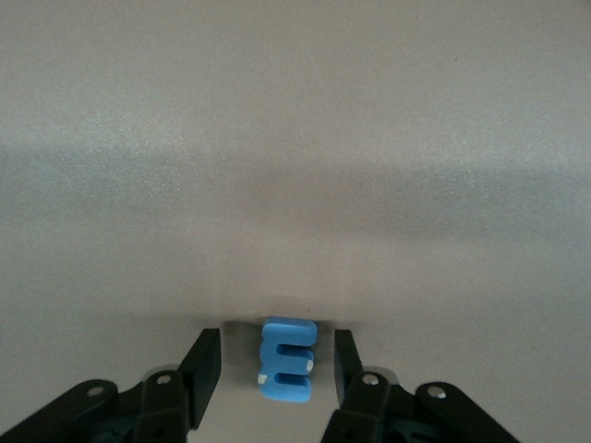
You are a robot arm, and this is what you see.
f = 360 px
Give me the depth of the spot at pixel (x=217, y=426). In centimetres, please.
17.0cm
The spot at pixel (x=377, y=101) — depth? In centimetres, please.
14.8cm
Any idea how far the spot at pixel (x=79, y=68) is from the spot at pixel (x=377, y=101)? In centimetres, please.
12.4cm
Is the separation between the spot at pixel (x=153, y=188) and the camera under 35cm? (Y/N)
Y
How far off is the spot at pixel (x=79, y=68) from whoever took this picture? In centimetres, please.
14.8cm
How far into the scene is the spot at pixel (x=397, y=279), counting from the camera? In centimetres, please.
15.9cm
